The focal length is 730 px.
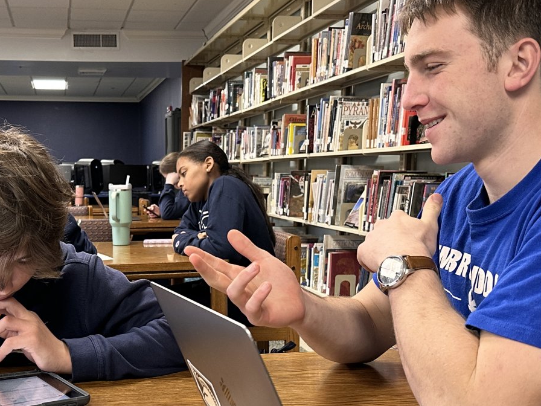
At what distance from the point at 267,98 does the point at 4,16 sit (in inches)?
149

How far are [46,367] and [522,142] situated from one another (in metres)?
0.77

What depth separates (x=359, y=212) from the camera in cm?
369

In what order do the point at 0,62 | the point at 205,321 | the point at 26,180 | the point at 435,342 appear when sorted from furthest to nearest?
1. the point at 0,62
2. the point at 26,180
3. the point at 435,342
4. the point at 205,321

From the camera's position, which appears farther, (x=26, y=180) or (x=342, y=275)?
(x=342, y=275)

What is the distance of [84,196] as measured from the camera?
692 centimetres

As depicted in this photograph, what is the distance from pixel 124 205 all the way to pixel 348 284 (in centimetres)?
126

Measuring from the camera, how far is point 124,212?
10.6 ft

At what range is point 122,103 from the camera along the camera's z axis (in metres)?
15.1

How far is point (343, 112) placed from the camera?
151 inches

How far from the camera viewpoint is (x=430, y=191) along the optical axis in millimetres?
2984

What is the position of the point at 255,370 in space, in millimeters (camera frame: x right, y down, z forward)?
(-13, 144, 617)

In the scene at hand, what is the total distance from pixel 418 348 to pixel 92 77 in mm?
10935

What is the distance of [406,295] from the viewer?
0.99 meters

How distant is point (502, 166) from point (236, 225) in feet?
7.54

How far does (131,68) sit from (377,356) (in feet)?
26.4

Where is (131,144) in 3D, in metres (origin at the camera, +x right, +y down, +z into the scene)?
(-2.92, -1.22, 15.19)

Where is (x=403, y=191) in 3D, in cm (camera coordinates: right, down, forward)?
(56, -4, 324)

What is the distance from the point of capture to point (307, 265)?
436 cm

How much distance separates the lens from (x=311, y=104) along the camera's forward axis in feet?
15.9

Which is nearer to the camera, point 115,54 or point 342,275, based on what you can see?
point 342,275

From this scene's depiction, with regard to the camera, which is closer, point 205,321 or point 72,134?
point 205,321

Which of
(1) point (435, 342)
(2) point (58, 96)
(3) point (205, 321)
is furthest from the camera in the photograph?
(2) point (58, 96)
